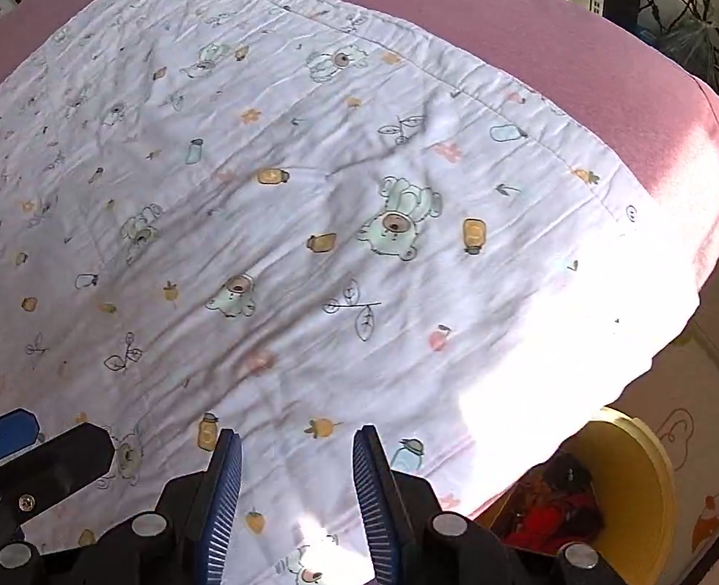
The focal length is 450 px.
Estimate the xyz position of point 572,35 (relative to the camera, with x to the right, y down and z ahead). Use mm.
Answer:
(222, -258, 363)

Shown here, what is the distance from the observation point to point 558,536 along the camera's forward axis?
1.904 feet

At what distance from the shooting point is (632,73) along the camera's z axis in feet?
1.07

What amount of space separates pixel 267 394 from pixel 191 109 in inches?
11.67

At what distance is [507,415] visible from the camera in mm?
237

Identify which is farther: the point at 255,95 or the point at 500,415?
the point at 255,95

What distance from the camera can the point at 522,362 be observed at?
24.0 centimetres

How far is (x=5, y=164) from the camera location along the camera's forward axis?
47.7 cm

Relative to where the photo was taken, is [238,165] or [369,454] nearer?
[369,454]

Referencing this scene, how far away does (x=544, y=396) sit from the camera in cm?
24.0

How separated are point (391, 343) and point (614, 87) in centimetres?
29.8

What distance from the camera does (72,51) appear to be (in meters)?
0.56

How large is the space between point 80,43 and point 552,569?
84.6 centimetres

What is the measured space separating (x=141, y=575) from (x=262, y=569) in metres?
0.21

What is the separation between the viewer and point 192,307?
30.7cm

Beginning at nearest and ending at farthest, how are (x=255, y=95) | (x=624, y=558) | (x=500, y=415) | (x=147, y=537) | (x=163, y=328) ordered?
(x=147, y=537) < (x=500, y=415) < (x=163, y=328) < (x=255, y=95) < (x=624, y=558)

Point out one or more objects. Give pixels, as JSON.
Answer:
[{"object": "bed", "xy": [664, 78]}]

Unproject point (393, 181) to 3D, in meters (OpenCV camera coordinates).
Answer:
(0.024, -0.074, 0.296)
